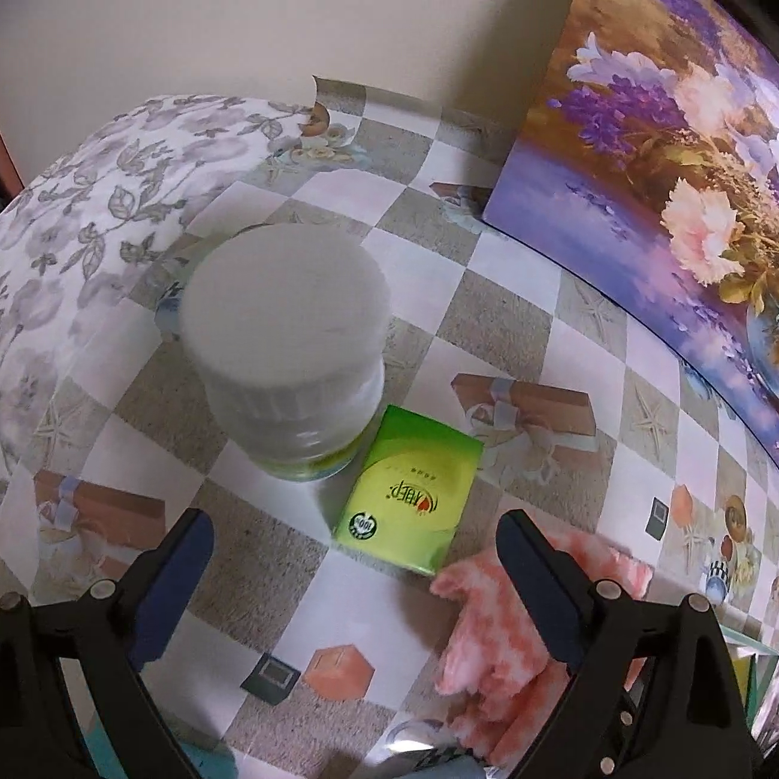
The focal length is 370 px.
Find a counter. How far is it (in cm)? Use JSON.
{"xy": [527, 312], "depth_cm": 21.3}
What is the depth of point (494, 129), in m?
0.212
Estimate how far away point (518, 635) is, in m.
0.126
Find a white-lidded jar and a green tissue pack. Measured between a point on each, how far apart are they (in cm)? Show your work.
White-lidded jar: pixel (289, 347), depth ≈ 7.6 cm
Green tissue pack: pixel (407, 491), depth ≈ 14.7 cm
Gap across the image ≈ 5.9 cm
Depth gap = 14.7 − 7.6 = 7.1 cm
Total distance = √(gap across the image² + depth gap²) = √(5.9² + 7.1²) = 9.2 cm
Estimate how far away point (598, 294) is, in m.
0.229
